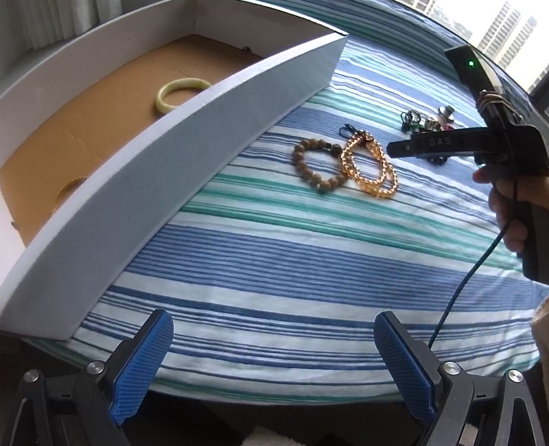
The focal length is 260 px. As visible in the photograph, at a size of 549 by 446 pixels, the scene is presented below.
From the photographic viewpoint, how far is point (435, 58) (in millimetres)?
520

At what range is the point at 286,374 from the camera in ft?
0.593

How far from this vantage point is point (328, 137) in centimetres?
30.5

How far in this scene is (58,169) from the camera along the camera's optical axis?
0.226 meters

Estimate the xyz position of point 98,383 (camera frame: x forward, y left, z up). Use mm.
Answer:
(57, 57, -50)

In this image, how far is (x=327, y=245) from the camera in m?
0.239

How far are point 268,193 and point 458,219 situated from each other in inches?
10.34

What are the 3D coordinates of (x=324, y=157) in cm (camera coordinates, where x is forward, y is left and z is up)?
(28.9, -5.7, 7.6)

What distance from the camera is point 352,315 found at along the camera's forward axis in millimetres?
212

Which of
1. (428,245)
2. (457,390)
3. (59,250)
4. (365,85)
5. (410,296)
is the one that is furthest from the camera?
(365,85)

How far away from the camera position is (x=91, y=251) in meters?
0.144

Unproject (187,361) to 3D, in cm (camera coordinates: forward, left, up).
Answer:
(17.3, 6.9, -10.7)

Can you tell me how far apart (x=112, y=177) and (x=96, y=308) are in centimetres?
12.5

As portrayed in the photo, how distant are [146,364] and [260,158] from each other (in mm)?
229

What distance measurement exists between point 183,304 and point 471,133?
26.3 centimetres

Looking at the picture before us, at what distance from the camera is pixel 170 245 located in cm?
21.4

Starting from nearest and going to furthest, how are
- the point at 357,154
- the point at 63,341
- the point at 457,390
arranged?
1. the point at 457,390
2. the point at 63,341
3. the point at 357,154

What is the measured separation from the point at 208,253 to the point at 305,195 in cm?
11.2

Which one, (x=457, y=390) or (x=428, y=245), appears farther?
(x=428, y=245)

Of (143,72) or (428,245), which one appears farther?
(143,72)

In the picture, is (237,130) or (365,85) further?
(365,85)

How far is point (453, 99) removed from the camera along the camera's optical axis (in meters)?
0.475

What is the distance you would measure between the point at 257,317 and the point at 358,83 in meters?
0.407
